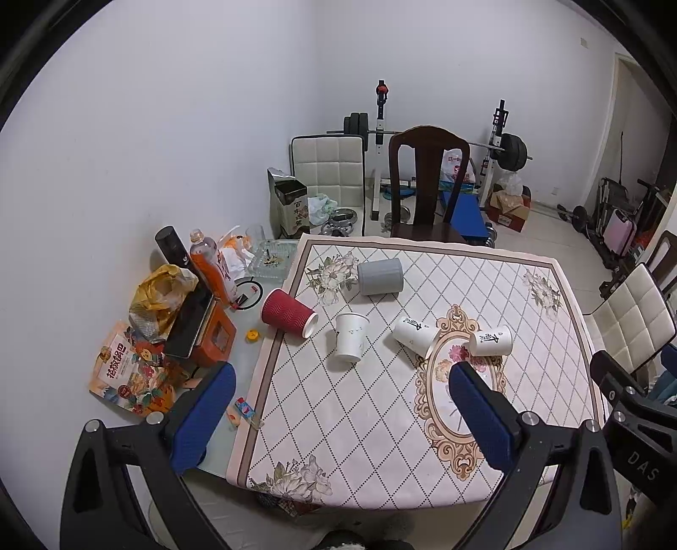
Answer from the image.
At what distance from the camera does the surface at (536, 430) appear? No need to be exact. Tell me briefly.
Roughly 6 cm from the viewpoint.

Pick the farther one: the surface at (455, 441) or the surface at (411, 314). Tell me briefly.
The surface at (411, 314) is further.

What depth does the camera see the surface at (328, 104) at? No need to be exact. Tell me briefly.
I'd say 186 cm.

